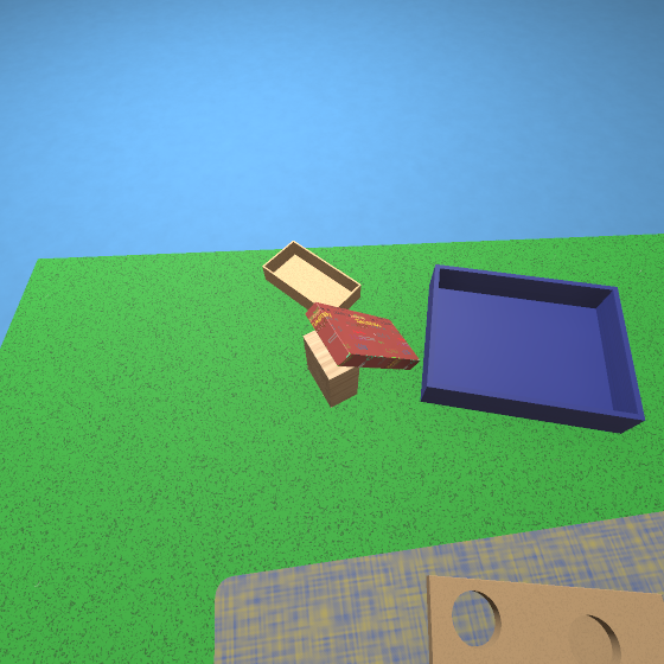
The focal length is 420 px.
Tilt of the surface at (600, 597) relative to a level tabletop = 0 deg
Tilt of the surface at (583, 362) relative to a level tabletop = 0 deg
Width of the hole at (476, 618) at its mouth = 4cm
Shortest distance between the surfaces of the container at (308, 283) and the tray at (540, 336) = 8cm
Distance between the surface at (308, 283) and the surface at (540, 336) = 28cm
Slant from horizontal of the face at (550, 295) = 89 deg
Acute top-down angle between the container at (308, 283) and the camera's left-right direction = 41 deg
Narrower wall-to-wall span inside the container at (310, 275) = 5cm
